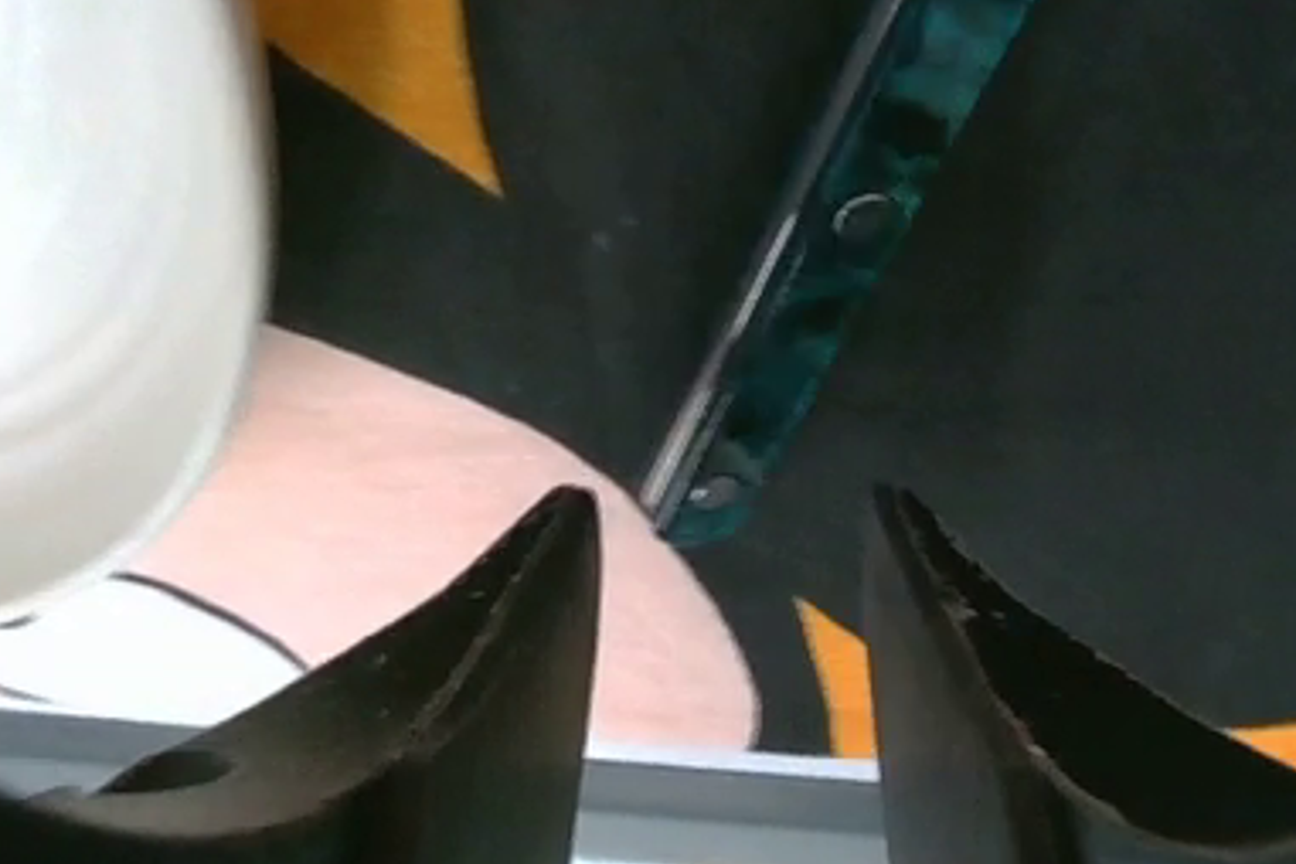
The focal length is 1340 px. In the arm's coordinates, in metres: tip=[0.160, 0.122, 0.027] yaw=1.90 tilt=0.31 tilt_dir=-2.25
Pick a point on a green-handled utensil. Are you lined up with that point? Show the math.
Green-handled utensil: pixel (916, 107)
Going straight down, the gripper lands at: (748, 427)
Offset right in the image ≈ 0.017 m
Offset up in the image ≈ 0.044 m
Image right, in the arm's axes = (cos(yaw), sin(yaw)) = (cos(1.90), sin(1.90)) = (-0.323, 0.946)
Image up, in the arm's axes = (-sin(yaw), cos(yaw)) = (-0.946, -0.323)
Move = offset right × image right + offset up × image up = 0.017 × (-0.323, 0.946) + 0.044 × (-0.946, -0.323) = (-0.047, 0.002) m
Goal = tip + move = (0.160, 0.122) + (-0.047, 0.002) = (0.113, 0.124) m
Distance to move = √((-0.047)² + 0.002²) = 0.047 m
Lined up (within 0.02 m)? 0.047 ≥ 0.02, so no
